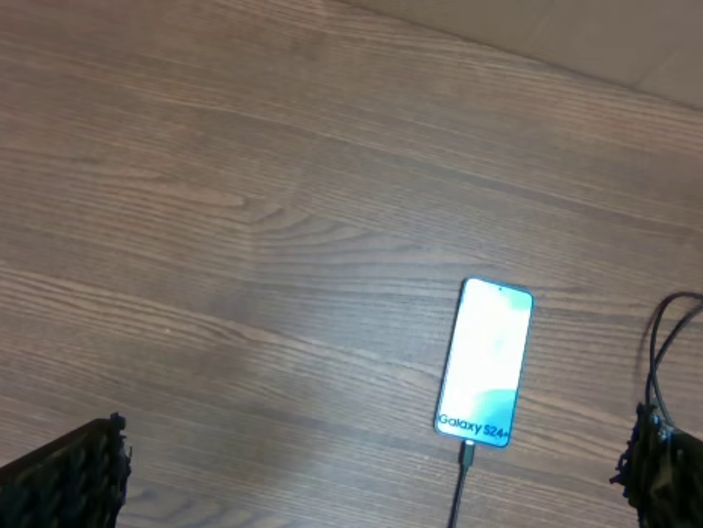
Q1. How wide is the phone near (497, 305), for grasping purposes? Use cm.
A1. 7.5 centimetres.

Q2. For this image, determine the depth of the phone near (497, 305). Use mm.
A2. 501 millimetres.

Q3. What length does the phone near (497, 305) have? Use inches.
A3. 6.1 inches.

